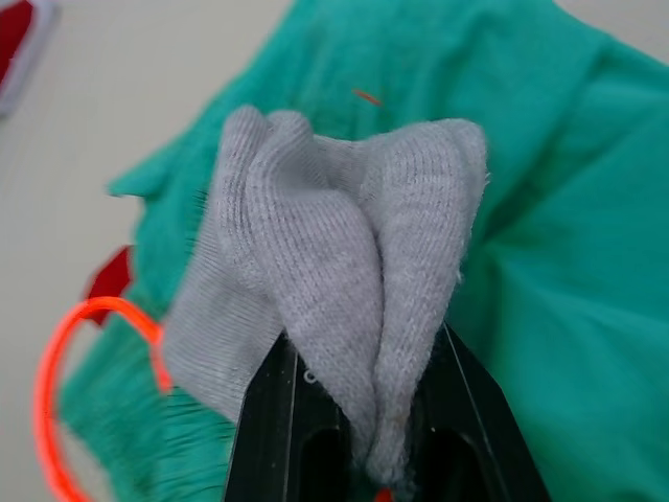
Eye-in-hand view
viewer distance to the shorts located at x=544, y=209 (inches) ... 4
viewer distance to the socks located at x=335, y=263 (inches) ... 3
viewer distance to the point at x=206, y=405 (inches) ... 4
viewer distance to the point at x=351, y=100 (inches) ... 6
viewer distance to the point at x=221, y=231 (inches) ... 3
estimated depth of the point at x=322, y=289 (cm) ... 6
